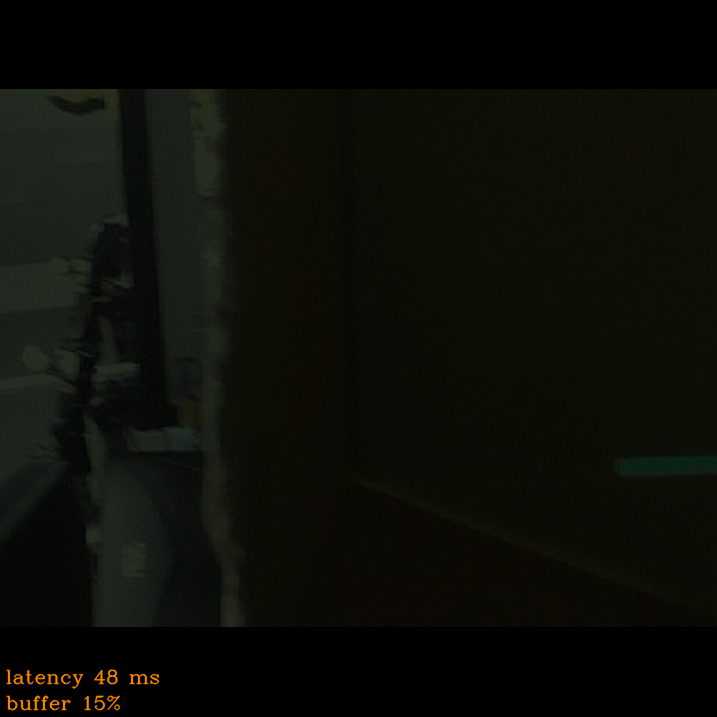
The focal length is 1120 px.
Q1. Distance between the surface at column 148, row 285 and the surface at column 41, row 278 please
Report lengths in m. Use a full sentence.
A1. The surface at column 148, row 285 and the surface at column 41, row 278 sit about 2.70 metres from each other.

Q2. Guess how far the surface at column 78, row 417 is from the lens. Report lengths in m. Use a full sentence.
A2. From where the picture was taken, the surface at column 78, row 417 is about 1.98 metres away.

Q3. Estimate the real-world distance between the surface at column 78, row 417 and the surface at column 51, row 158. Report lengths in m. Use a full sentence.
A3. Taking depth into account, the surface at column 78, row 417 and the surface at column 51, row 158 are 2.54 metres apart.

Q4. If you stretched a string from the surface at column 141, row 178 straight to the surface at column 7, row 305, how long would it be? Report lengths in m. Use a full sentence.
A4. The 3D distance between the surface at column 141, row 178 and the surface at column 7, row 305 comes to 2.79 metres.

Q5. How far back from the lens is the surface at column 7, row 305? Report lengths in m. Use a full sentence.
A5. From where the picture was taken, the surface at column 7, row 305 is about 4.42 metres away.

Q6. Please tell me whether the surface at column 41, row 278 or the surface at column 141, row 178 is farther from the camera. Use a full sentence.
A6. Of the surface at column 41, row 278 and the surface at column 141, row 178, the one sitting further away is the surface at column 41, row 278.

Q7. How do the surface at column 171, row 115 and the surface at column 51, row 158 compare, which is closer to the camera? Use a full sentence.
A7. Between the surface at column 171, row 115 and the surface at column 51, row 158, the one more in the foreground is the surface at column 171, row 115.

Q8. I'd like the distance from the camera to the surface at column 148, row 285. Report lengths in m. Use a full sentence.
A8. Relative to the camera, the surface at column 148, row 285 sits at a depth of 1.87 metres.

